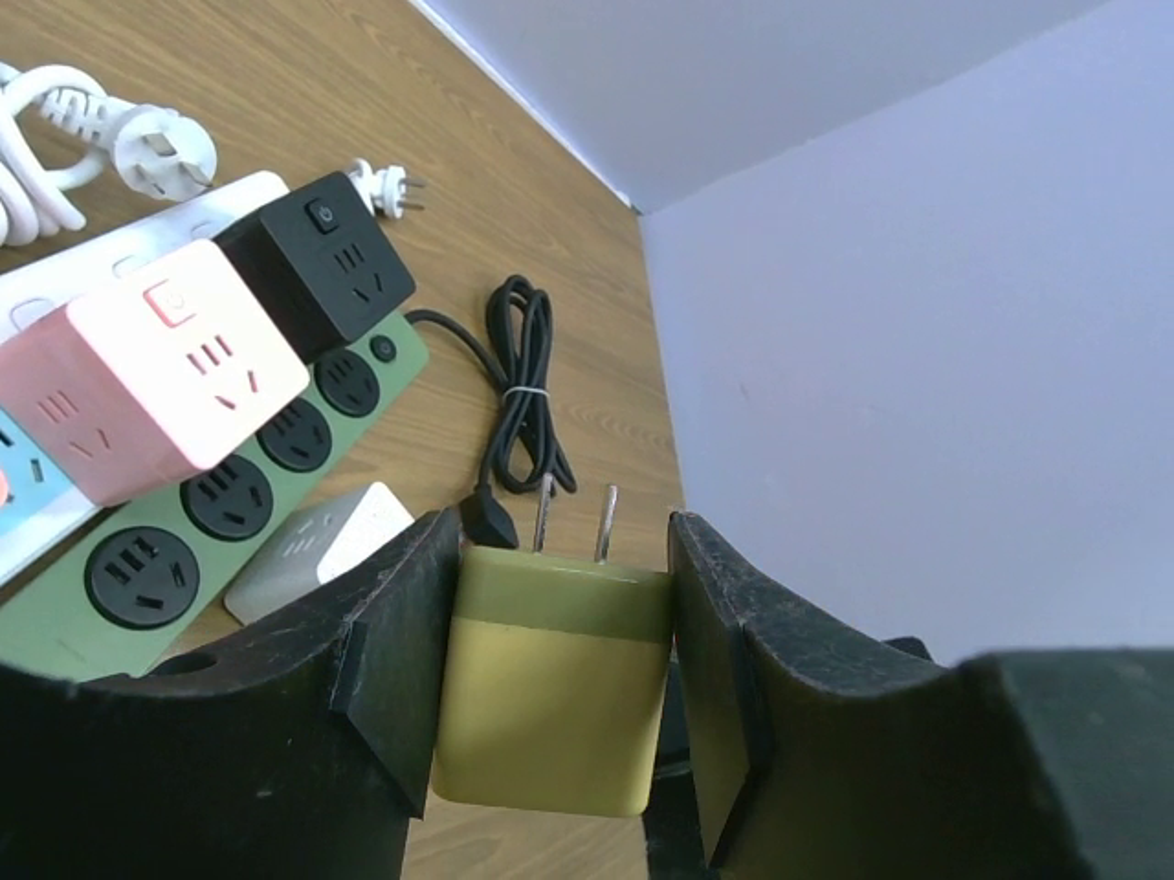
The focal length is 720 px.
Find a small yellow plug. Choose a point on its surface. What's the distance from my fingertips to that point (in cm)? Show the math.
Where the fingertips would meet: at (563, 528), depth ≈ 14.9 cm
Small yellow plug: at (556, 670), depth ≈ 12.7 cm
Forward = object depth − fingertip depth = 12.7 − 14.9 = -2.2 cm
Right of the fingertips ≈ 0.0 cm
Down from the fingertips ≈ 2.3 cm
Distance = √(forward² + right² + down²) = √((-2.2)² + 0.0² + 2.3²) = 3.2 cm
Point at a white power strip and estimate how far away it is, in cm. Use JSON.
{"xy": [43, 285], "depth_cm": 24.3}
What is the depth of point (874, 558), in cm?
68.7
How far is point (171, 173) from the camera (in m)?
0.268
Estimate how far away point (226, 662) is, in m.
0.074
